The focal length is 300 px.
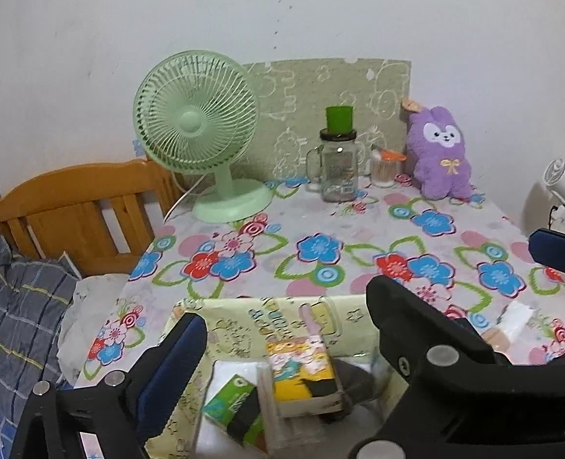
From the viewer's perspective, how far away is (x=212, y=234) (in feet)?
1.807

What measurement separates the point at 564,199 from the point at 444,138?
0.417 meters

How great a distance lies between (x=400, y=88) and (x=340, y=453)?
69.0 cm

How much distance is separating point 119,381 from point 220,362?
24.8 cm

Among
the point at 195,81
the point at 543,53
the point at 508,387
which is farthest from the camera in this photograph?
the point at 543,53

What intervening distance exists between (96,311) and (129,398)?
56.5 cm

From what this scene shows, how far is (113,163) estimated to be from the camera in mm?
700

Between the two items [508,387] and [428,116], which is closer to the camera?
[508,387]

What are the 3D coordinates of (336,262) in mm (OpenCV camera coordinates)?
(81, 50, 440)

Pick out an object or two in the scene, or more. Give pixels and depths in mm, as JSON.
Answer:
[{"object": "toothpick jar", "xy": [386, 170], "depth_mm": 618}, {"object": "yellow cartoon pack", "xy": [303, 371], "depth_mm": 213}, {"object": "pale yellow storage box", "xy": [243, 320], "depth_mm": 261}, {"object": "purple plush bunny", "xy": [439, 153], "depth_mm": 547}, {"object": "green tissue pack", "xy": [233, 408], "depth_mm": 229}, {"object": "wooden bed headboard", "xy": [73, 213], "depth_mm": 767}]

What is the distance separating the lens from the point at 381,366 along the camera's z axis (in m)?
0.230

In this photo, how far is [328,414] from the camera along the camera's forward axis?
21.0 centimetres

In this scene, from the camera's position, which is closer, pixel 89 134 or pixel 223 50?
pixel 223 50

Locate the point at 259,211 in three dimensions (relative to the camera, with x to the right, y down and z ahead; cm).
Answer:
(-4.7, -3.6, 60.2)

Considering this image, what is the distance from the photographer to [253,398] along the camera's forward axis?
0.785 feet

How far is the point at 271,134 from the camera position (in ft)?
2.219

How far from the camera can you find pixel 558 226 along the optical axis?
56.9cm

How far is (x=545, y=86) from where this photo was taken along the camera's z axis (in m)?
0.517
